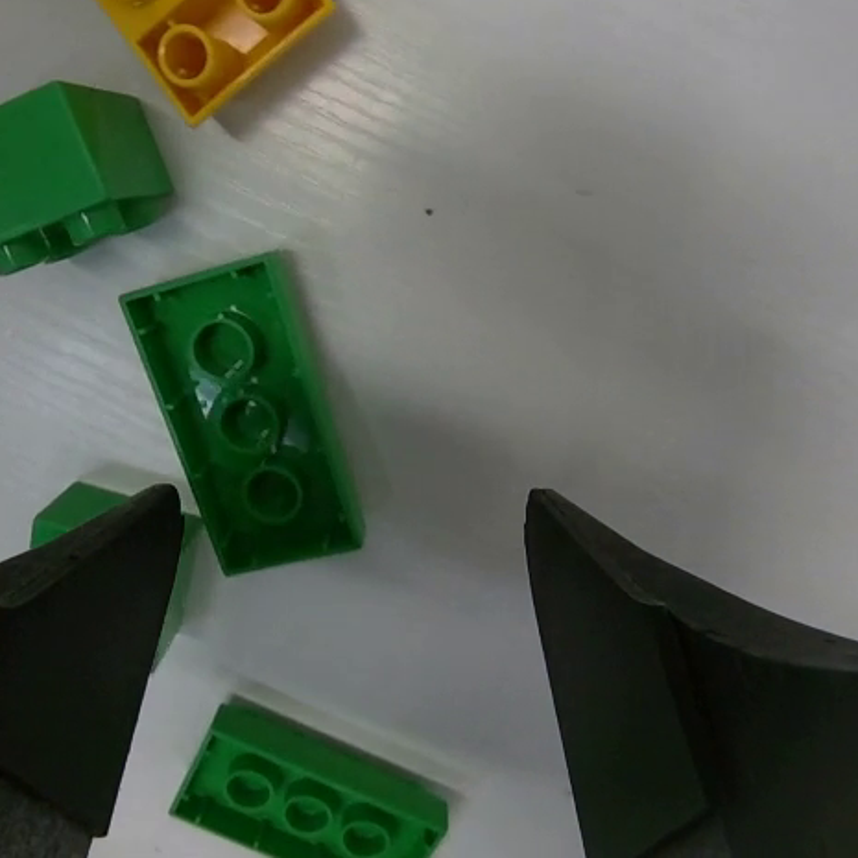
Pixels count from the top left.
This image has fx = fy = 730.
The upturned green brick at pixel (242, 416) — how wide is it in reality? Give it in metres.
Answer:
About 0.033 m.
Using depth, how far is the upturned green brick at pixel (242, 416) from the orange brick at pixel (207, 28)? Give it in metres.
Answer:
Estimated: 0.071 m.
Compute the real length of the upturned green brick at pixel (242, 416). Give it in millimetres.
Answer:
Best guess, 62 mm.
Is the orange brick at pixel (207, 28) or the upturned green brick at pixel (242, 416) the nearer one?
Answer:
Should be the orange brick.
